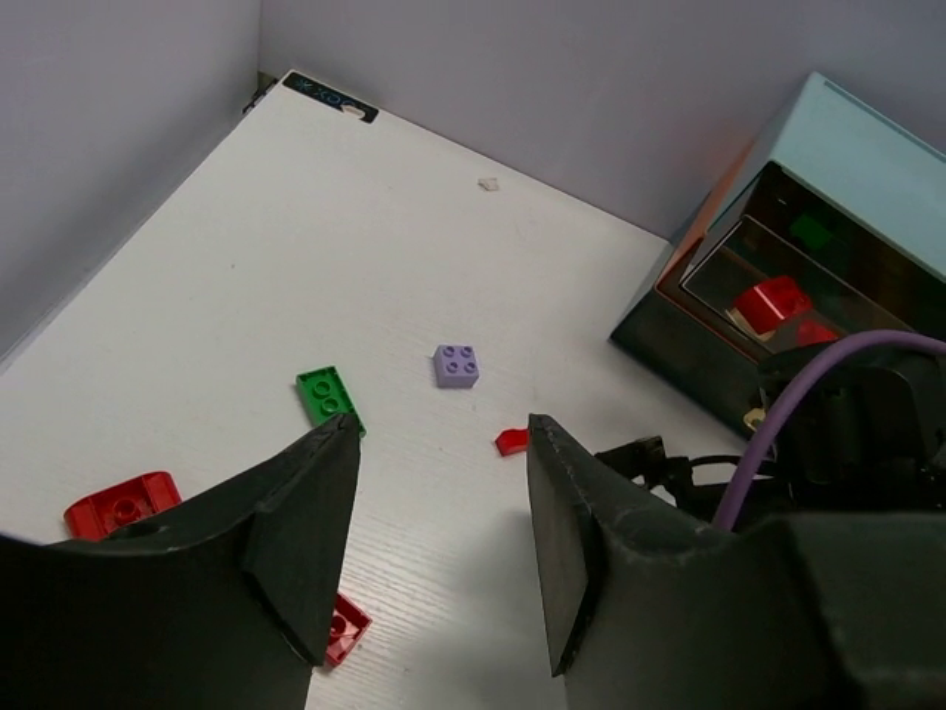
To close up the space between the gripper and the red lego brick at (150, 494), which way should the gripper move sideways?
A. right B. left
B
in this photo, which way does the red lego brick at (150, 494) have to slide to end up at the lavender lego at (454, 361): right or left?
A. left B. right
B
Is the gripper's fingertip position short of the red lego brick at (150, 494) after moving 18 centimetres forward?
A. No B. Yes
A
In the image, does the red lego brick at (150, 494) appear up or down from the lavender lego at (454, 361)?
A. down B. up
A
